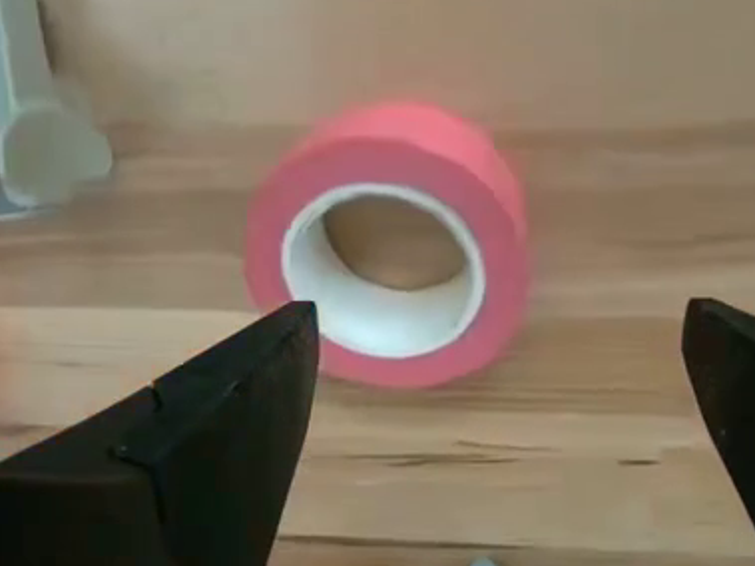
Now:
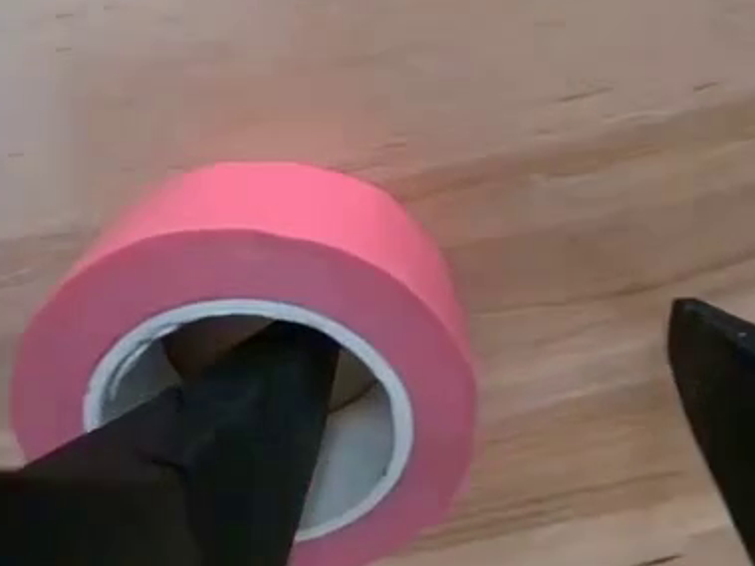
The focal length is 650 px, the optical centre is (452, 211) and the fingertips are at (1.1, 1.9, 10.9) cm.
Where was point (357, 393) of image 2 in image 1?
[453, 272]
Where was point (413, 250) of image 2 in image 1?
[506, 180]
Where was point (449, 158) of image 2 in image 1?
[539, 125]
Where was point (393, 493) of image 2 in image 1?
[457, 340]
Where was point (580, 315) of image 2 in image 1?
[609, 256]
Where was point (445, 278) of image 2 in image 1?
[522, 204]
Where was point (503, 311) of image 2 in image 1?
[554, 240]
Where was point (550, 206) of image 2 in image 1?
[604, 172]
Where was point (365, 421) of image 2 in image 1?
[454, 290]
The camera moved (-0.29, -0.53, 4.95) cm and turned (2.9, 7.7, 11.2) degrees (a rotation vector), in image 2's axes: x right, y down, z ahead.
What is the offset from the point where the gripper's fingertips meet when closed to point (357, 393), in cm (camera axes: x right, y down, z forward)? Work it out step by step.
In image 1: (453, 272)
Lens distortion: small
Corrected for the turn = (453, 272) rotated by (-2.9, -7.7, -11.2) degrees = (381, 313)
Parallax in y = 313 - 393 = -80 px
Pixels from centre = 313 - 211 = 102 px
Depth = (focal length × move down - pixels from centre × move ahead) / parallax = (650 × (-0.53) - 102 × 4.95) / (-80) = (-344.5 - 504.9) / (-80) = -849.4 / (-80) = 10.6 cm
Right of the camera = (x - centre x) × depth / focal length = (357 - 452) × 10.6 / 650 = -1.5 cm
Down from the camera = (y - centre y) × depth / focal length = (393 - 211) × 10.6 / 650 = 3.0 cm
Offset = (right, down, depth) - fingertips = (-1.5, 3.0, 10.6) - (1.1, 1.9, 10.9) = (-2.6, 1.1, -0.3) cm
Would the fingertips close on that exact spot? maybe
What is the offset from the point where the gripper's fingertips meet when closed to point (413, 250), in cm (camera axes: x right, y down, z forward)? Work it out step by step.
In image 1: (506, 180)
Lens distortion: small
Corrected for the turn = (506, 180) rotated by (-2.9, -7.7, -11.2) degrees = (415, 211)
Parallax in y = 211 - 250 = -39 px
Pixels from centre = 211 - 211 = 0 px
Depth = (focal length × move down - pixels from centre × move ahead) / parallax = (650 × (-0.53) - 0 × 4.95) / (-39) = (-344.5 - 0) / (-39) = -344.5 / (-39) = 8.8 cm
Right of the camera = (x - centre x) × depth / focal length = (413 - 452) × 8.8 / 650 = -0.5 cm
Down from the camera = (y - centre y) × depth / focal length = (250 - 211) × 8.8 / 650 = 0.5 cm
Offset = (right, down, depth) - fingertips = (-0.5, 0.5, 8.8) - (1.1, 1.9, 10.9) = (-1.6, -1.4, -2.1) cm
Would the fingertips close on that exact spot? no
